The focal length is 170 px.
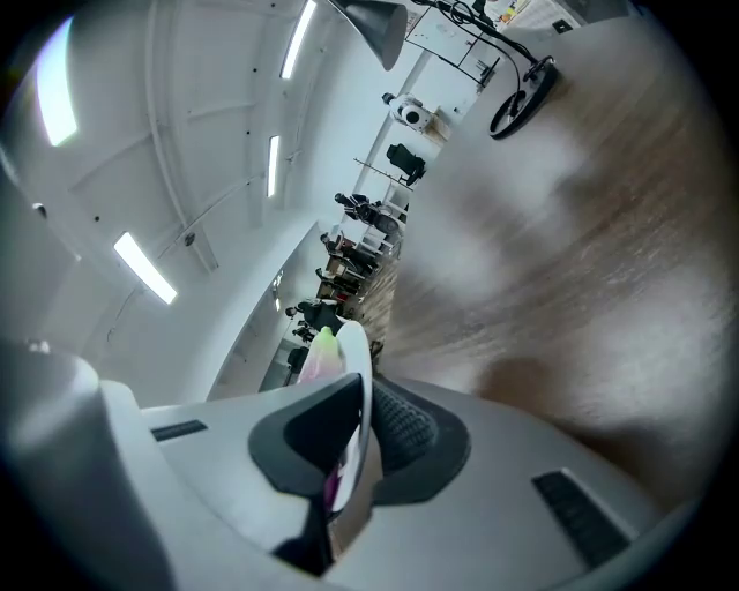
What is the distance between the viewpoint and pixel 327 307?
2.17 metres

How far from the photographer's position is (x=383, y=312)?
2.76 meters

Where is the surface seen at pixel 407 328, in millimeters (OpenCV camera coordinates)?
(76, 72, 329)

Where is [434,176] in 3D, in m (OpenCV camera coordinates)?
(0.257, -0.440, 0.574)

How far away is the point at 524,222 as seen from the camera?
0.15 metres

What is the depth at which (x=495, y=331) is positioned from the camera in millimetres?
150

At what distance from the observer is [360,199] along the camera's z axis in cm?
292.4

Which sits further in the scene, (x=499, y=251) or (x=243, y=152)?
(x=243, y=152)

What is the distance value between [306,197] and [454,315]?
5.20m

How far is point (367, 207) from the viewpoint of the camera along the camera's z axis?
113.72 inches

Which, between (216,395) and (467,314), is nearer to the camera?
(467,314)

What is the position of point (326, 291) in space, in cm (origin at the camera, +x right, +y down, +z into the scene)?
(-120.7, 0.5, 504.6)

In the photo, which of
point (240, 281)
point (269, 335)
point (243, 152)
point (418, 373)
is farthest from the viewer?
point (269, 335)

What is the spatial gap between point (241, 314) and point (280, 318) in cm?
180.1

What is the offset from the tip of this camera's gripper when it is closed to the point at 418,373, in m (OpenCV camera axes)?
(0.081, 0.066, 0.128)

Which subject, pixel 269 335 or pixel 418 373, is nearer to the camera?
pixel 418 373

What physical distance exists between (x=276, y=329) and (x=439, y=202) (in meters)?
5.31

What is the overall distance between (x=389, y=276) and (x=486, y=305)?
3143 mm

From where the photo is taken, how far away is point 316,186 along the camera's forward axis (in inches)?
158.33

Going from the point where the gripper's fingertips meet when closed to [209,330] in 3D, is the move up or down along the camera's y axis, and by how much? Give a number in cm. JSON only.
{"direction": "down", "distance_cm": 71.2}

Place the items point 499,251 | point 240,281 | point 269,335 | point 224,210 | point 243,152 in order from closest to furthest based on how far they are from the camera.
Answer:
point 499,251 < point 243,152 < point 224,210 < point 240,281 < point 269,335

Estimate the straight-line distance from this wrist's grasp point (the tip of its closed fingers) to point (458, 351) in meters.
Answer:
0.14

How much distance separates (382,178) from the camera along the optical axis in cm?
356.1

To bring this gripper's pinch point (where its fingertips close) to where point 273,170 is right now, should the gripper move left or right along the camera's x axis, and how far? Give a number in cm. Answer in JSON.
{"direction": "left", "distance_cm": 171.4}

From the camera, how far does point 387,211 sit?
3.00 meters

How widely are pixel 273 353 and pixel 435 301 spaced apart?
17.426 ft

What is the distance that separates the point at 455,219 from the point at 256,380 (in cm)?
551.6
